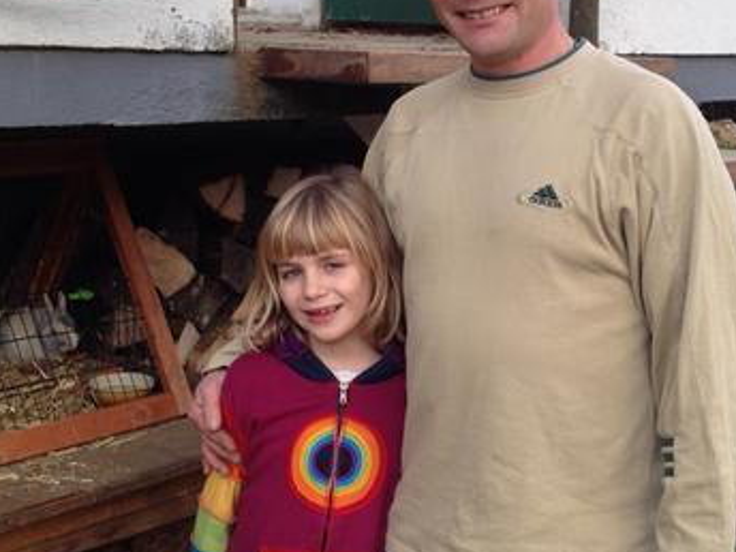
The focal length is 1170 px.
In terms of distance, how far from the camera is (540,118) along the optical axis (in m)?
1.75

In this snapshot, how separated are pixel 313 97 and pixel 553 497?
67.3 inches

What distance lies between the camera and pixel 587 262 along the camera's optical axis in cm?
169

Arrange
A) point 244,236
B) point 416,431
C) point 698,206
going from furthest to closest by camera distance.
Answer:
1. point 244,236
2. point 416,431
3. point 698,206

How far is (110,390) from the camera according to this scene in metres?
3.25

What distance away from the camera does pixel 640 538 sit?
174cm

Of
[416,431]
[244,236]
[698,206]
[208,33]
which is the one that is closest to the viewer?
[698,206]

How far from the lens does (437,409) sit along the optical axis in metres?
1.82

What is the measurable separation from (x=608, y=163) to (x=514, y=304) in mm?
247

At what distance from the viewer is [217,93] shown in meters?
3.02

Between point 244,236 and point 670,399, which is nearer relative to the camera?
point 670,399

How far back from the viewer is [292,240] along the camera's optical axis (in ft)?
6.48

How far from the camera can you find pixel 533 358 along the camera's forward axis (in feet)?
5.62

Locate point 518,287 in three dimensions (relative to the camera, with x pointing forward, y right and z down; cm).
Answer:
(172, 22, 2)

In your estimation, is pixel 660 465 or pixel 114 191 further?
pixel 114 191

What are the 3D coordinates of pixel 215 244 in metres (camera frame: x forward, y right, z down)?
(3.86, -0.50, -0.10)

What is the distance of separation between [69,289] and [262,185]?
29.0 inches

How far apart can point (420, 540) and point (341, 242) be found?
0.50 m

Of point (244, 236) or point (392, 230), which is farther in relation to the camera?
point (244, 236)

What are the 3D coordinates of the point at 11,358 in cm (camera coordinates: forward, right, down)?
(331, -99, 23)

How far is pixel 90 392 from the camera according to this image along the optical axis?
328 cm

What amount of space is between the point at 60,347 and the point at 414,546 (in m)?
1.83

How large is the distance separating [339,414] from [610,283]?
55 centimetres
